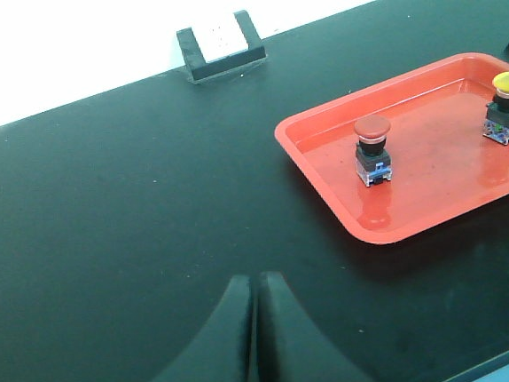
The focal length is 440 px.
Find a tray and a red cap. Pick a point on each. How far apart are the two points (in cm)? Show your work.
Tray: at (452, 171), depth ≈ 50.2 cm
Red cap: at (373, 126), depth ≈ 47.0 cm
Difference across the image ≈ 10.8 cm
Depth difference = 50.2 - 47.0 = 3.2 cm
Total distance = √(difference across the image² + depth difference²) = √(10.8² + 3.2²) = 11.3 cm
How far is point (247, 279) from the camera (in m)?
0.109
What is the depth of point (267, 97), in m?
0.726
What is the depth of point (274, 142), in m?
0.623
